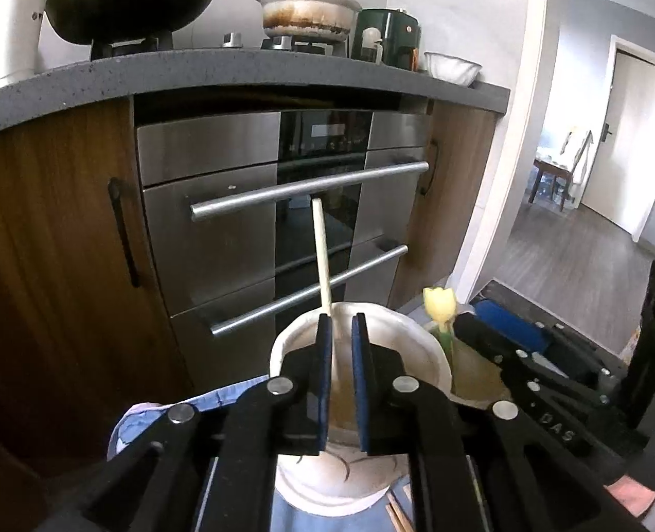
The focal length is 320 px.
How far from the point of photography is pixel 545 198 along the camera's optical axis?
254.4 cm

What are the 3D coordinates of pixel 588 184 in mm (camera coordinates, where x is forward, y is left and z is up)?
(2564, -2918, 866)

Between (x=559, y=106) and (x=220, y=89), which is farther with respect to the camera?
(x=559, y=106)

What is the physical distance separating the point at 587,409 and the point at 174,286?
48.3 centimetres

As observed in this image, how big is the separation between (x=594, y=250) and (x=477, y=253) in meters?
1.689

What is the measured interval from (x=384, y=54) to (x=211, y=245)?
904mm

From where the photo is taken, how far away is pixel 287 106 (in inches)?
16.50

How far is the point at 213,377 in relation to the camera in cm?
58.4

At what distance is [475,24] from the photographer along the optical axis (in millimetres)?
761

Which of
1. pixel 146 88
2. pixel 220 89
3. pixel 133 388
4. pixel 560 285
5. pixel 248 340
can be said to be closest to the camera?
pixel 146 88

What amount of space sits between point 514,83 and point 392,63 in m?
0.427

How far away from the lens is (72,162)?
24.8 centimetres

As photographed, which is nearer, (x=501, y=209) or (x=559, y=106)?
(x=501, y=209)

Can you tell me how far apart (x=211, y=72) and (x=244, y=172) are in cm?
15.6

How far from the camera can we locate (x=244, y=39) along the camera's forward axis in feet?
2.492

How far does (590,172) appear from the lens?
2.385m

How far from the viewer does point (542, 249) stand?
1.723 meters

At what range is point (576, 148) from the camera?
2091mm

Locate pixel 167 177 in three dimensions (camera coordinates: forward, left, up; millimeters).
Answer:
(345, 198, 107)

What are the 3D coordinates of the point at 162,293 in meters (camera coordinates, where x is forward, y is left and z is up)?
(0.418, 0.241, -0.042)

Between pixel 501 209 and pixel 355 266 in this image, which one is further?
pixel 501 209

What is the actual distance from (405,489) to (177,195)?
406 mm

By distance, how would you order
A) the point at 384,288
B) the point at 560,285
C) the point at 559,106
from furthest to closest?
the point at 559,106, the point at 560,285, the point at 384,288
